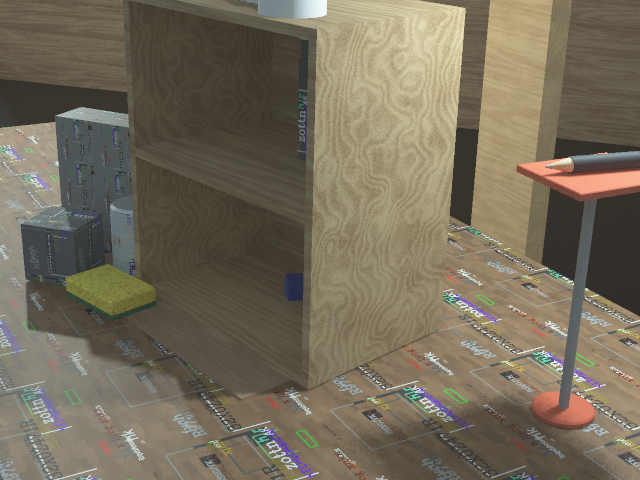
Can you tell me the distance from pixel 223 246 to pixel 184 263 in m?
0.070

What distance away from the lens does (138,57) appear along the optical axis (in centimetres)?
125.6

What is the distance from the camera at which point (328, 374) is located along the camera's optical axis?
3.822 ft

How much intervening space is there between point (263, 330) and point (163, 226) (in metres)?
0.220

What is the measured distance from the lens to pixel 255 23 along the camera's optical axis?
3.483 ft

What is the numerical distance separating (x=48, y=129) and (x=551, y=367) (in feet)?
4.340

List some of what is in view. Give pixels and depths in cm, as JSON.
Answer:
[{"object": "box", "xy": [62, 244], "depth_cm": 137.0}]

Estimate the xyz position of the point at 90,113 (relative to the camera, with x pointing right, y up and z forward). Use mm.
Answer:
(-341, 188, 1488)

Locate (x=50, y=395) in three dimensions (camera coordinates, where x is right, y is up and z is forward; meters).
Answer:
(-0.303, -0.175, 1.125)

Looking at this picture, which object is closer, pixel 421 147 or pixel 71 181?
pixel 421 147

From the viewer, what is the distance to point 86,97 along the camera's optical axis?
5.153 metres

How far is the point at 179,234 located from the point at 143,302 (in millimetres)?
116

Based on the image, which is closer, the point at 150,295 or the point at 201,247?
the point at 150,295

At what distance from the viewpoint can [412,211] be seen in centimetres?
118.8

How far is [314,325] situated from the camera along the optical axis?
1.122 meters

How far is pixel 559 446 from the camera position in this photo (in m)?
1.055

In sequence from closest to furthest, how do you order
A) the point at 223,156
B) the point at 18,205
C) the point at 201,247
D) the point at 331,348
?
the point at 331,348 → the point at 223,156 → the point at 201,247 → the point at 18,205

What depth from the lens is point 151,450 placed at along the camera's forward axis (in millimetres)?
1029
